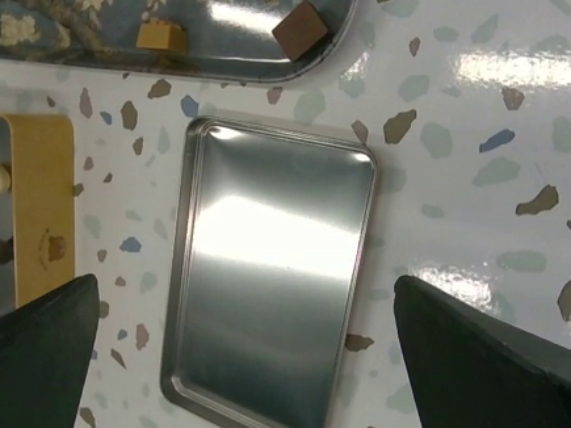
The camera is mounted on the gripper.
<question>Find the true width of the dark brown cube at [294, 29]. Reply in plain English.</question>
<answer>It measures about 2.4cm.</answer>
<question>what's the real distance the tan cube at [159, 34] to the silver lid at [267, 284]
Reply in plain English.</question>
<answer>My estimate is 15.7cm.</answer>
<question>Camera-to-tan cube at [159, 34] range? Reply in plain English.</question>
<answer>29.2cm or so.</answer>
